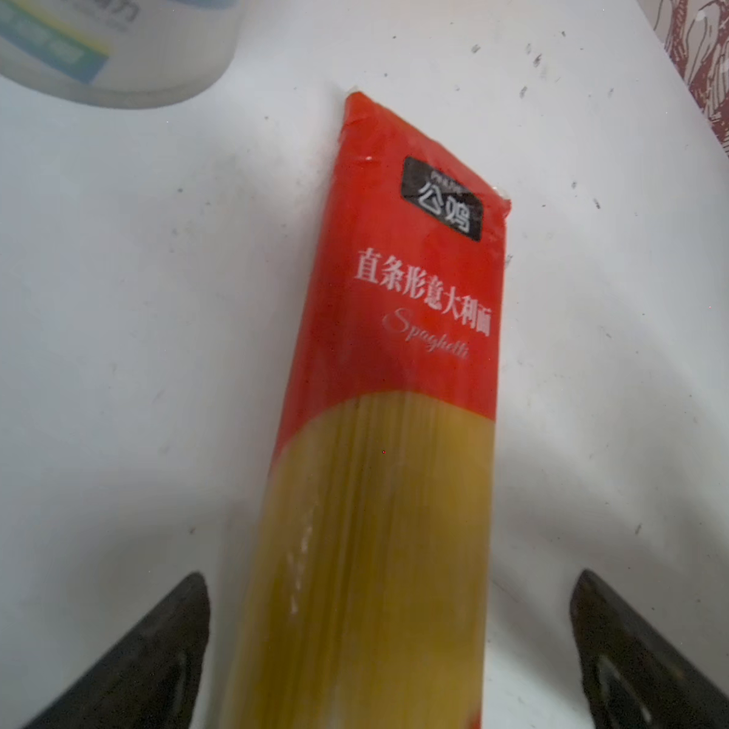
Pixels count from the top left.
<question>Along the line the hand is pointing, how far ahead of the fingertips does the tape roll at (73,50) lie? Roughly is fine.</question>
<answer>0.08 m</answer>
<question>Can you tell me the distance from the gripper's fingers to the red-ended spaghetti packet at (395,353)? Roughly is fine.</question>
<answer>0.07 m</answer>
<question>Give the vertical distance between the gripper's pointing direction and the tape roll at (73,50) in the hand-mounted camera view. Roughly is fine.</question>
<answer>Up: 0.11 m</answer>
